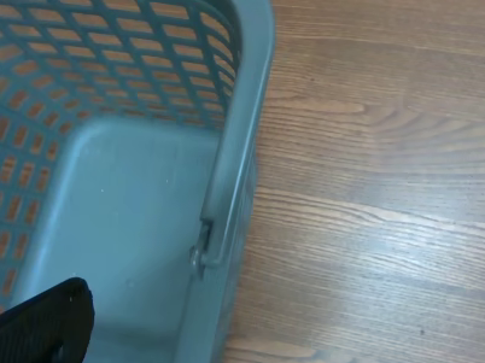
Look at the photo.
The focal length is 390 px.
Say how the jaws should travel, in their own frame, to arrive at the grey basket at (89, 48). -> left: 6.6 inches / up: 0.6 inches / forward: 10.0 inches
